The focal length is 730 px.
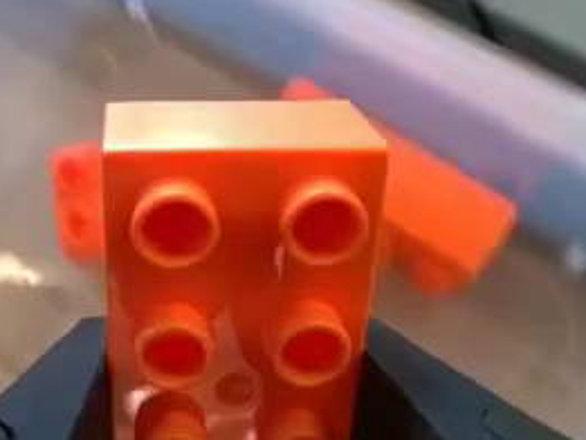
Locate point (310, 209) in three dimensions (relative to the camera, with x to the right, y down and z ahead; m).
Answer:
(0.002, -0.001, 0.080)

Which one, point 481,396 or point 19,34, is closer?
point 481,396

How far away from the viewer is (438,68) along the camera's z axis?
0.17m

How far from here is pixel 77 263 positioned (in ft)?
0.75

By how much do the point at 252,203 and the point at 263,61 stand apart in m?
0.15

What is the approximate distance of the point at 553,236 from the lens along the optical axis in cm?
21.0

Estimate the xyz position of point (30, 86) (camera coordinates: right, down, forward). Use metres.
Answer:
(-0.092, -0.047, 0.245)

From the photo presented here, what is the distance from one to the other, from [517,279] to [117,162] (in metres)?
0.17

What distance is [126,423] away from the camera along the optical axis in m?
0.09

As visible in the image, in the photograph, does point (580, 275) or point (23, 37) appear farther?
point (23, 37)

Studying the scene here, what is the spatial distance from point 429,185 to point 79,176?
0.10m

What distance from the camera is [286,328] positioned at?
0.08m

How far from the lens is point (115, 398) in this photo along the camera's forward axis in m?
0.09

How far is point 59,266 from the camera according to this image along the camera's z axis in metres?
0.23

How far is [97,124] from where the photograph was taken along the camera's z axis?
0.24 m

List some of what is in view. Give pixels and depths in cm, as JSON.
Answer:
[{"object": "orange block", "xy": [243, 333], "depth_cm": 8.5}]

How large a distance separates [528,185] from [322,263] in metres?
0.12

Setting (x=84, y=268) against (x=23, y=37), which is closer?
(x=84, y=268)
